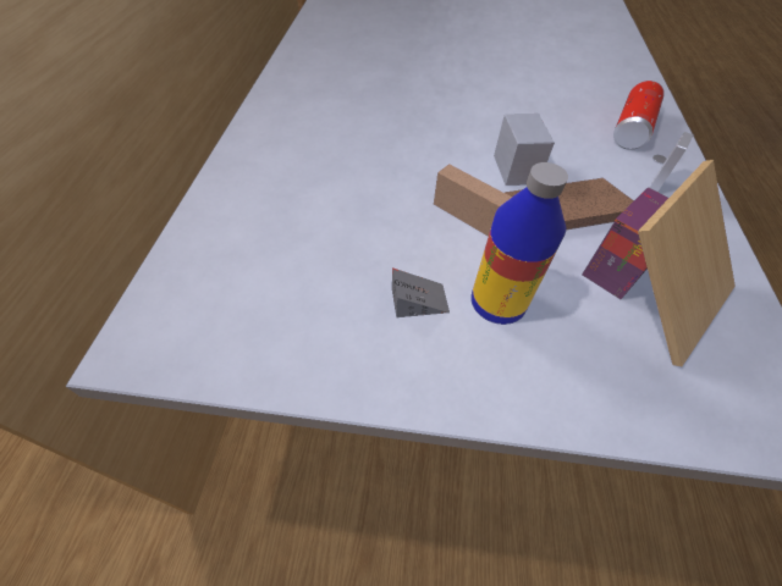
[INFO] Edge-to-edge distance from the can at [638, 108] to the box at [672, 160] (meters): 0.06m
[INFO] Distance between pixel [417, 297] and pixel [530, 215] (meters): 0.15m
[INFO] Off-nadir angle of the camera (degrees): 36°
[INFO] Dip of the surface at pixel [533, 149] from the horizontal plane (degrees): 88°
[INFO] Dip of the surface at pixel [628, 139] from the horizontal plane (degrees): 90°
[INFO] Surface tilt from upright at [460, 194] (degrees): 0°
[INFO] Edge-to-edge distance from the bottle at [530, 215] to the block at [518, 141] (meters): 0.17m
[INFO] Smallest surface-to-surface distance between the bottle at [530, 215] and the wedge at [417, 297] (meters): 0.03m
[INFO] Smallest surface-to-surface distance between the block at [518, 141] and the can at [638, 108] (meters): 0.14m
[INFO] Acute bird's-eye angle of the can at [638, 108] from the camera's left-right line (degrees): 61°
